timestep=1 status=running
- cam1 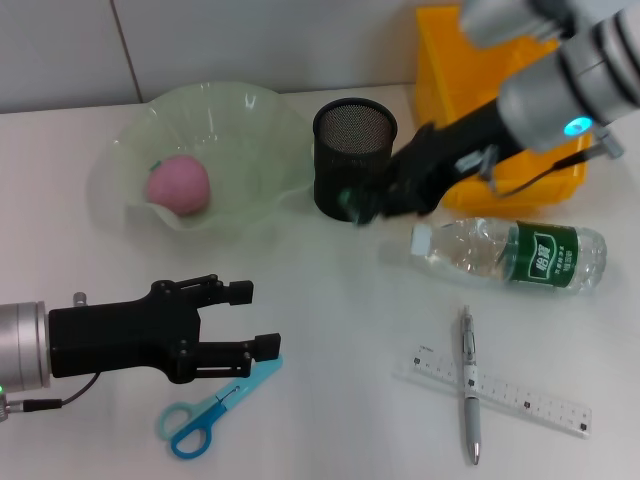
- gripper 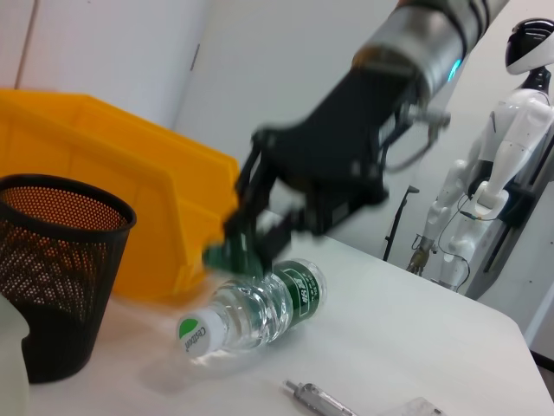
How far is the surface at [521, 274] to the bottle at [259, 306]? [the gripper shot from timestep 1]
1.791 m
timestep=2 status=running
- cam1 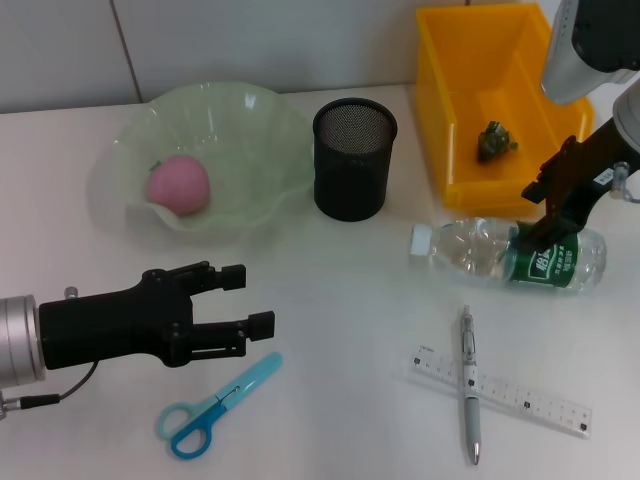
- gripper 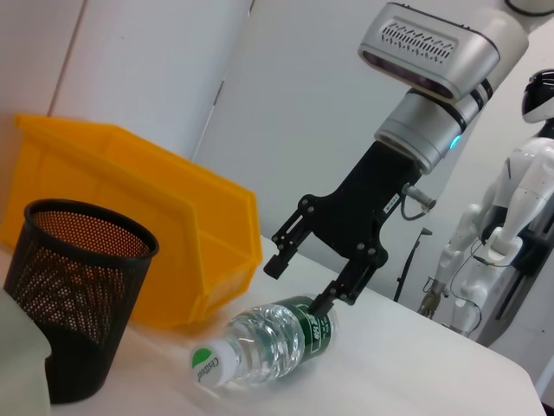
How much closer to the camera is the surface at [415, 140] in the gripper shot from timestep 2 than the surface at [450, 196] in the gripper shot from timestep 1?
1.797 m
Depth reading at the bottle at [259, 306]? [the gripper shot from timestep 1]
0.405 m
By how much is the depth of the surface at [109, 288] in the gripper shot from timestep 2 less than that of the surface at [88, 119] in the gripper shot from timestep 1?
0.234 m
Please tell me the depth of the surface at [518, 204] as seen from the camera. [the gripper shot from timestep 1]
1.890 m
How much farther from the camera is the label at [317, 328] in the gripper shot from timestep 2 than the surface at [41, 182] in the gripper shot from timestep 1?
0.113 m
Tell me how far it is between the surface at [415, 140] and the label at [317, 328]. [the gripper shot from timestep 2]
0.179 m
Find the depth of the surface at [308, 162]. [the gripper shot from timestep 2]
0.862 m
